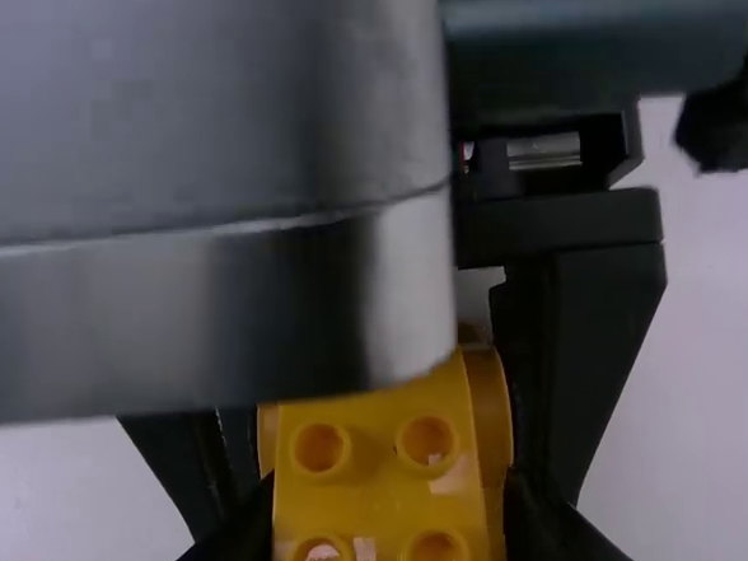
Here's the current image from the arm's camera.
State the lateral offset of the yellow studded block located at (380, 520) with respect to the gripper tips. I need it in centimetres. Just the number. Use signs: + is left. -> +0.3
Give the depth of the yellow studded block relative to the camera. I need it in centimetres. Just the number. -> 7.8
